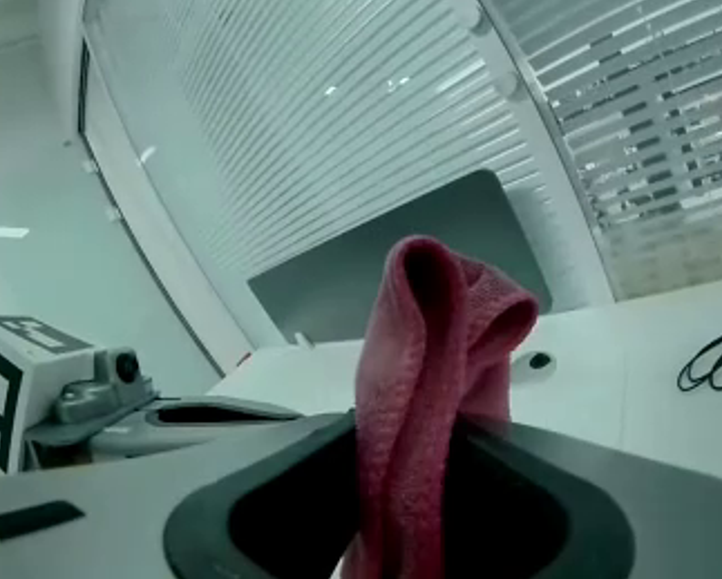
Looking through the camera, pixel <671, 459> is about 19.8cm away.
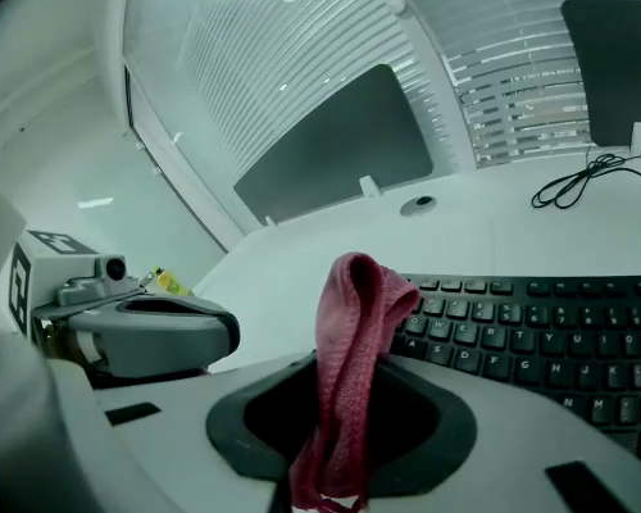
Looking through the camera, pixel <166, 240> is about 163.0cm away.
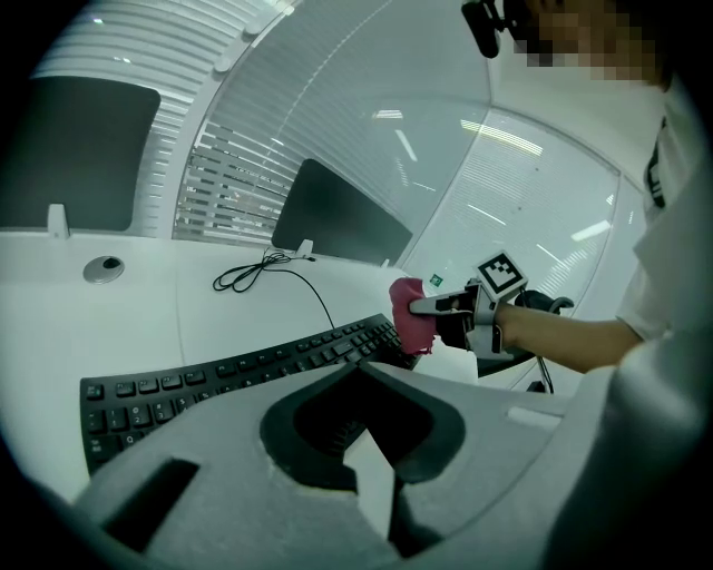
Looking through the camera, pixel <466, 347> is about 25.4cm away.
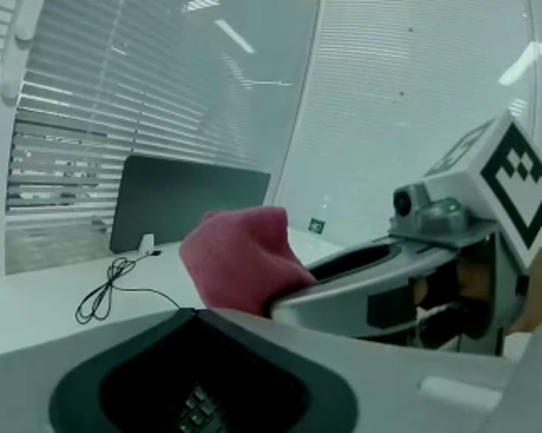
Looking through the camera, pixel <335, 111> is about 126.2cm away.
